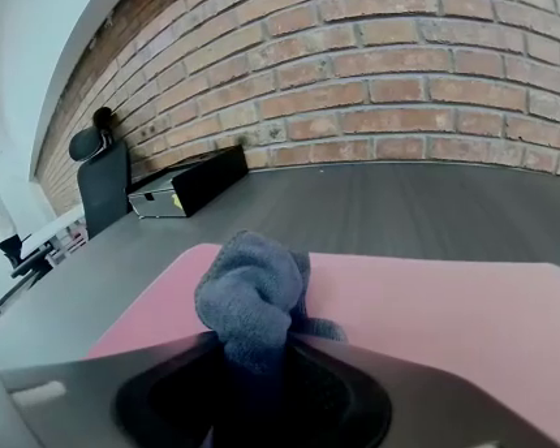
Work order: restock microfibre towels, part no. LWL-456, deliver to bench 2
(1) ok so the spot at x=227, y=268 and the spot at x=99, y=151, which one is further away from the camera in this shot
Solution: the spot at x=99, y=151
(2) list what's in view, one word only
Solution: Cloth, mat, box, chair, table, wall
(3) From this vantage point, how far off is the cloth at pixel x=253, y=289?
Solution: approx. 0.097 metres
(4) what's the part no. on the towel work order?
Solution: LWL-456
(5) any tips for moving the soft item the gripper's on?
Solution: Keep a firm pinch on the fabric and lift it slowly so it doesn't slip or snag.
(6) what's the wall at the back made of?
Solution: It's a wall of reddish-brown bricks with pale mortar.
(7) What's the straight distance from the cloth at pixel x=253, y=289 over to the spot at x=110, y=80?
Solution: approx. 0.968 metres
